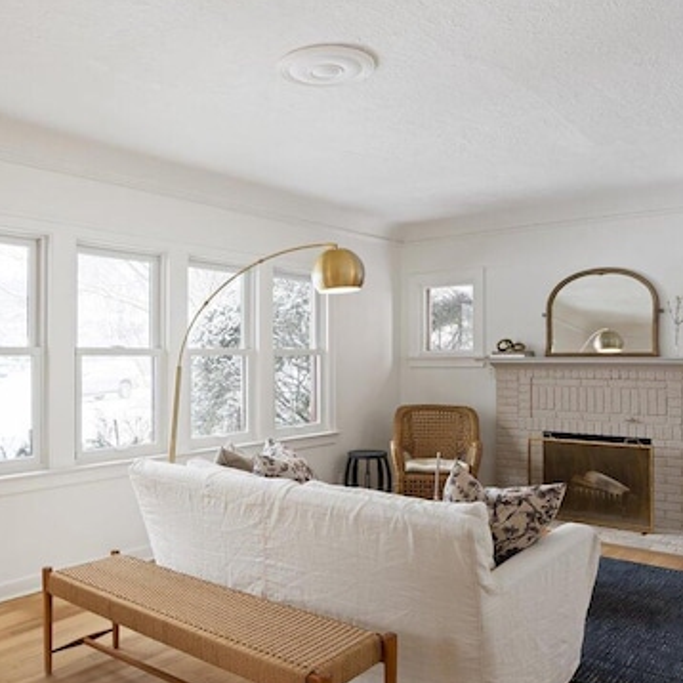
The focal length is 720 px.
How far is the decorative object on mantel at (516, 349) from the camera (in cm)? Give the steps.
Opposite edges: (494, 349), (535, 352)
True size: about 34.6 cm
Size in the image = sqrt((535 - 494)^2 + (352 - 349)^2) = 41 px
Depth = focal length * true size / size in the image = 720 * 34.6 / 41 = 607.6 cm
